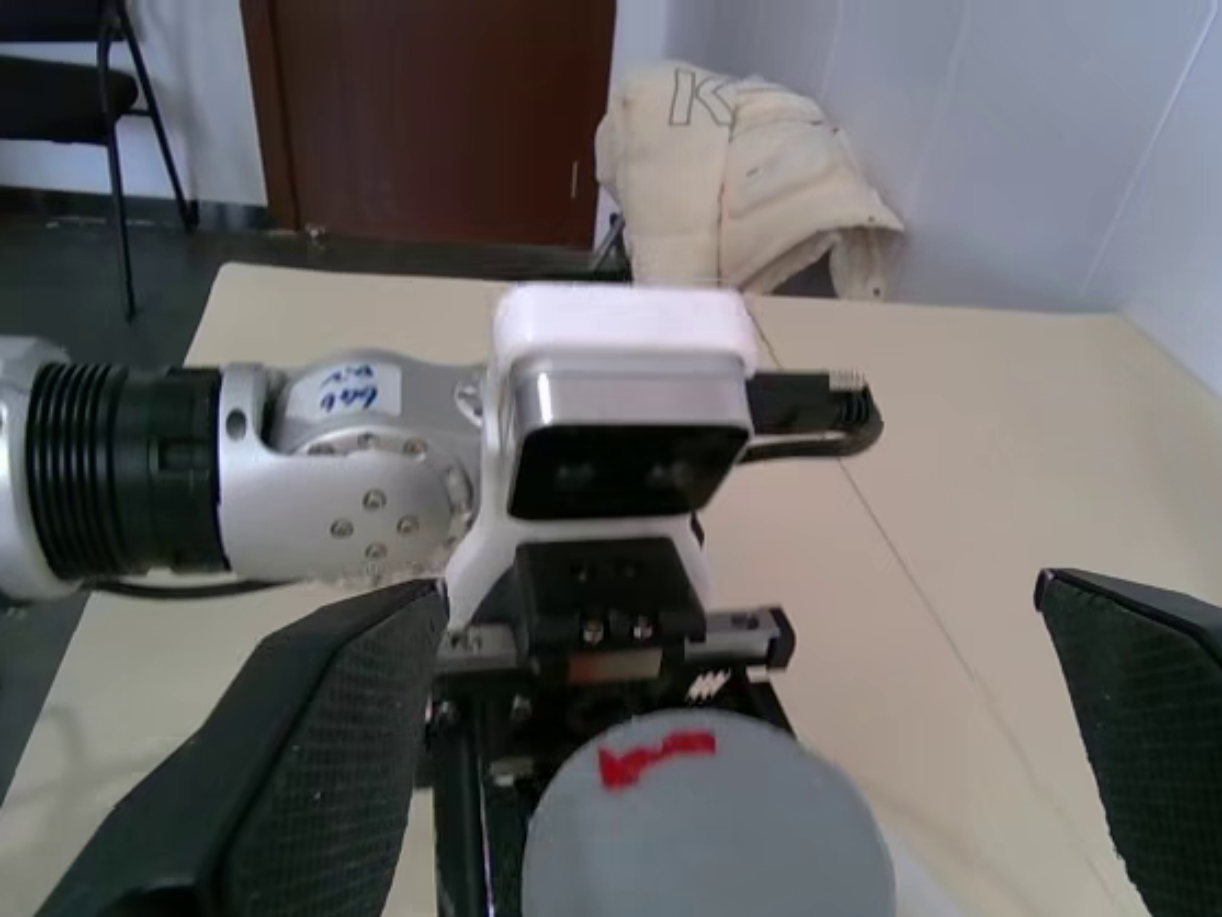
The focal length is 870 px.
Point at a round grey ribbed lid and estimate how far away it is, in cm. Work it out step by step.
Pixel: (711, 880)
Endpoints: (523, 880), (894, 880)
Size in pixels = 894 - 523 = 371 px
Real size ≈ 4.7 cm
Distance = focal length × real size / size in pixels = 870 × 4.7 / 371 = 11.0 cm
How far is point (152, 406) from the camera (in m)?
0.209
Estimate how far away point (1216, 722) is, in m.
0.071
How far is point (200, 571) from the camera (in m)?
0.226
